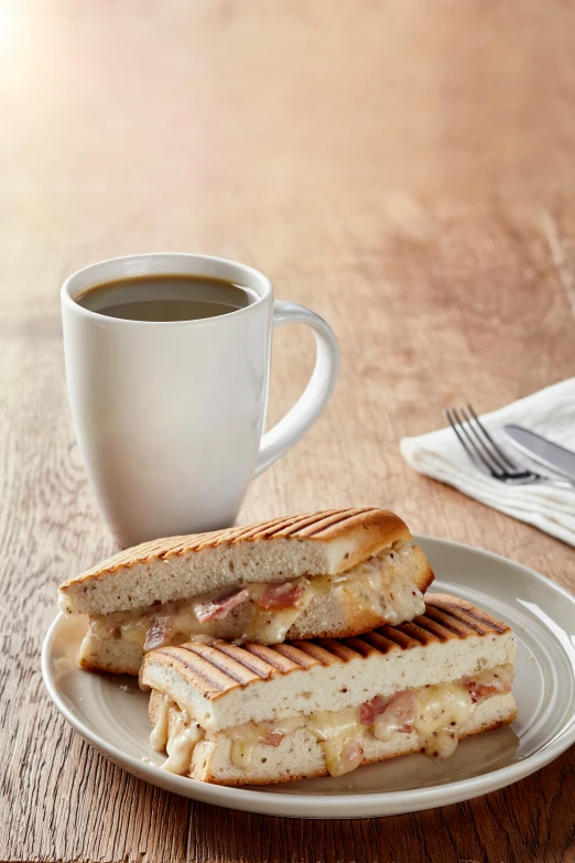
Let's figure out how wide the white ceramic mug is. -> 97 mm
Tell me the actual length of the panini sandwich at 329,697. -> 119 mm
The silver fork at 492,451 is how far from the panini sandwich at 329,697? -> 270 mm
For this image, determine the depth of the silver fork. -> 763 mm
